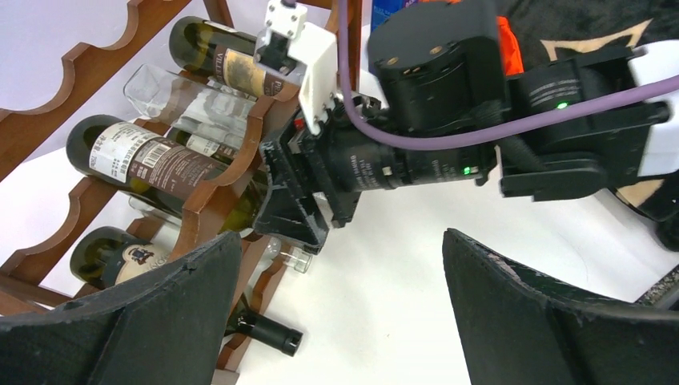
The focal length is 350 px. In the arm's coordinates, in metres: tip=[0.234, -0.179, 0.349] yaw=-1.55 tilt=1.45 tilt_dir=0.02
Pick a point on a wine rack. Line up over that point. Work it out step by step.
Wine rack: at (93, 63)
Going straight down, the gripper lands at: (347, 351)
Gap right in the image ≈ -0.248 m
Gap up in the image ≈ 0.228 m
Image right, in the arm's axes = (cos(yaw), sin(yaw)) = (cos(-1.55), sin(-1.55)) = (0.021, -1.000)
Image up, in the arm's axes = (-sin(yaw), cos(yaw)) = (1.000, 0.021)
Move = gap right · image right + gap up · image up = -0.248 · (0.021, -1.000) + 0.228 · (1.000, 0.021) = (0.223, 0.253) m
Goal = tip + move = (0.234, -0.179) + (0.223, 0.253) = (0.457, 0.074) m
Length of the move = √(0.223² + 0.253²) = 0.337 m
Already lined up (within 0.02 m)? 0.337 ≥ 0.02, so no
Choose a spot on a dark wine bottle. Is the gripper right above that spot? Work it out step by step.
Dark wine bottle: at (246, 322)
Going straight down, the gripper lands at: (347, 351)
Gap right in the image ≈ -0.120 m
Gap up in the image ≈ 0.027 m
Image right, in the arm's axes = (cos(yaw), sin(yaw)) = (cos(-1.55), sin(-1.55)) = (0.021, -1.000)
Image up, in the arm's axes = (-sin(yaw), cos(yaw)) = (1.000, 0.021)
Move = gap right · image right + gap up · image up = -0.120 · (0.021, -1.000) + 0.027 · (1.000, 0.021) = (0.024, 0.121) m
Goal = tip + move = (0.234, -0.179) + (0.024, 0.121) = (0.258, -0.058) m
Length of the move = √(0.024² + 0.121²) = 0.123 m
Lined up (within 0.02 m)? 0.123 ≥ 0.02, so no
